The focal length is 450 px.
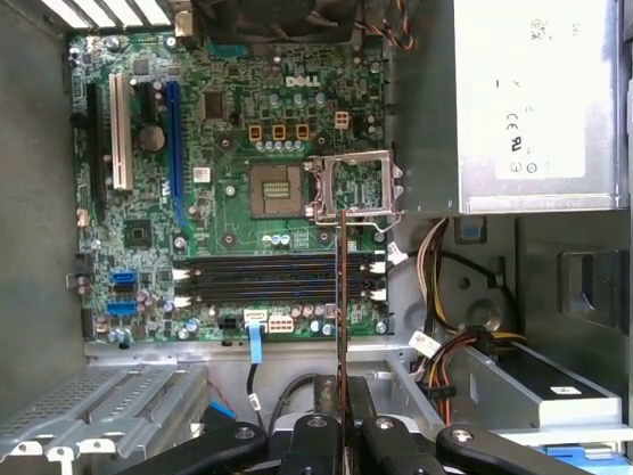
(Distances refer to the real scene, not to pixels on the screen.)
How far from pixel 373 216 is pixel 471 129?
13.8cm

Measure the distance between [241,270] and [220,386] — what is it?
10.4 centimetres

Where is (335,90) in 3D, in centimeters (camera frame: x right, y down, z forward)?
(1.5, -11.4, 35.4)

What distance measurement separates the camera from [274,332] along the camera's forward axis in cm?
34.8

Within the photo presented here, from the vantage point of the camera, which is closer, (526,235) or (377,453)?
(377,453)

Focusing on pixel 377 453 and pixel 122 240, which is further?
pixel 122 240

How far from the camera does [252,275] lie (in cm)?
35.1

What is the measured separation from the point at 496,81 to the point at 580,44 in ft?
0.141

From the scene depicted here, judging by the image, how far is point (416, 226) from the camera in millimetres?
368

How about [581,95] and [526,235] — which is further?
[526,235]

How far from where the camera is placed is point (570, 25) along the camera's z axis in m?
0.214

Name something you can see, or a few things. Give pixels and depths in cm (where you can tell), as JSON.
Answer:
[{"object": "ram", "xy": [340, 303]}, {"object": "open processor socket", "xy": [348, 189], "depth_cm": 35.6}]

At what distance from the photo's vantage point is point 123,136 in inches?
13.29

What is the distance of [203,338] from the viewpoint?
35.7cm

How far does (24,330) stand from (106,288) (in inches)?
2.92

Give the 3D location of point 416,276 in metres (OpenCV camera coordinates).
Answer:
(0.081, 0.032, 0.368)

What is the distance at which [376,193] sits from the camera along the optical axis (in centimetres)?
35.7

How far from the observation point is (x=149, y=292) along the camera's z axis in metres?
0.354
